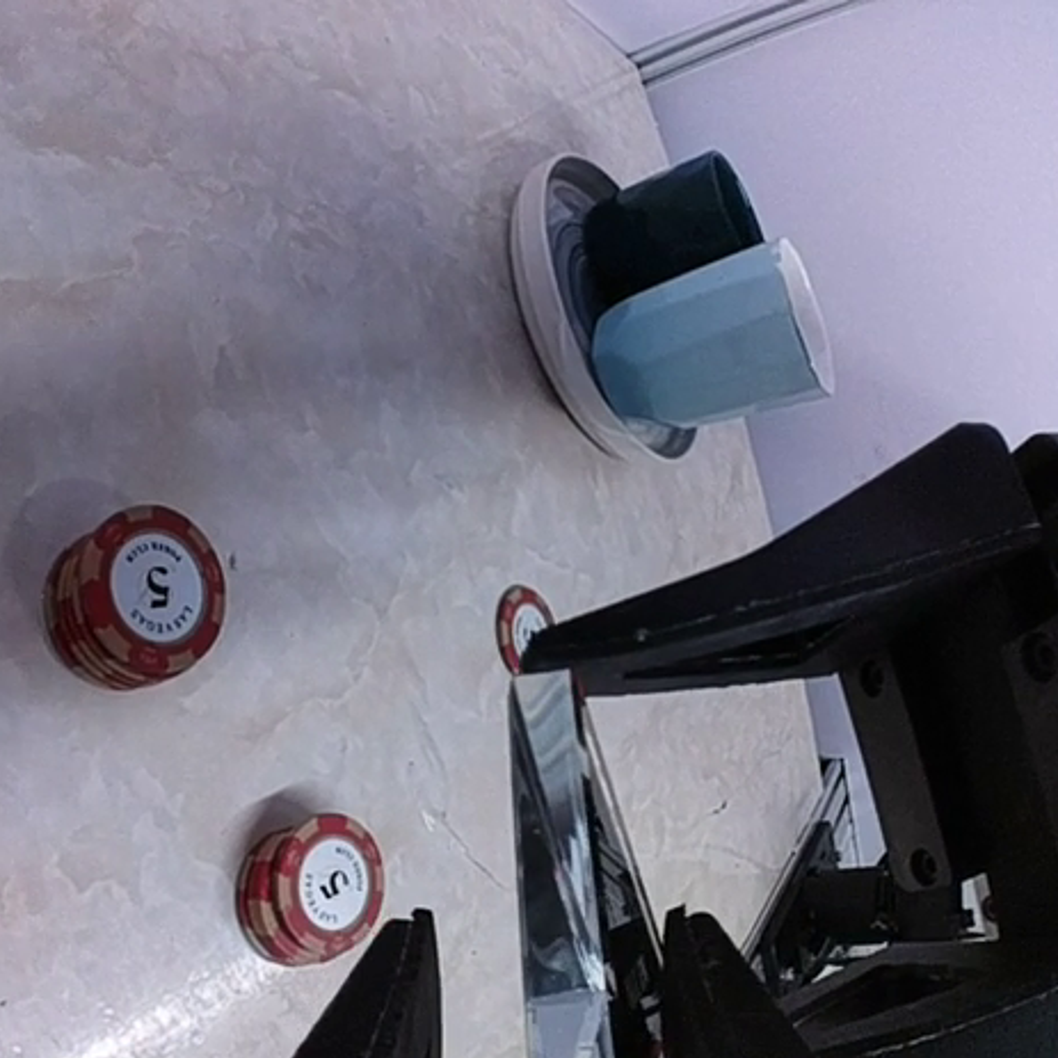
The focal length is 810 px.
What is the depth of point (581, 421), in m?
0.39
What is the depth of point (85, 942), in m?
0.15
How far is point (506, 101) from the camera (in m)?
0.42
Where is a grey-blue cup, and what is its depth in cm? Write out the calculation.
Position in the image: (716, 343)
Endpoints: (692, 272), (725, 419)
Apparent size = √((725 - 692)² + (419 - 272)²) = 151 px
Real size ≈ 7.4 cm
Distance from the camera = focal length · real size / apparent size = 810 · 7.4 / 151 = 39.7 cm
